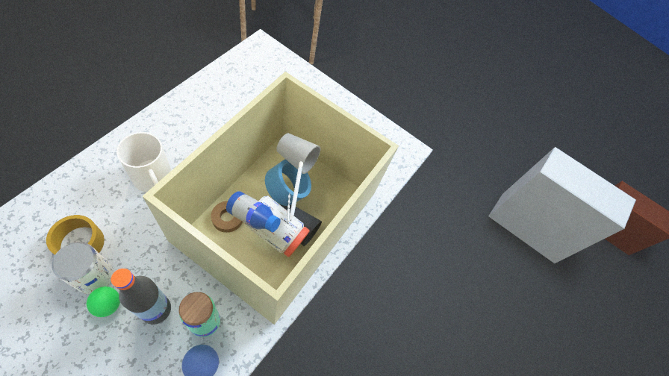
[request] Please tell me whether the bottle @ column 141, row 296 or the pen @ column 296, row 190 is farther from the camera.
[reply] the pen
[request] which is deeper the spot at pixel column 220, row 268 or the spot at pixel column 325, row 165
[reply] the spot at pixel column 325, row 165
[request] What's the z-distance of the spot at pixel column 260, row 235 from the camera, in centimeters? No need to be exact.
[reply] 84 cm
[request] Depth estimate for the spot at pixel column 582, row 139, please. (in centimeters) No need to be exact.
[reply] 240 cm
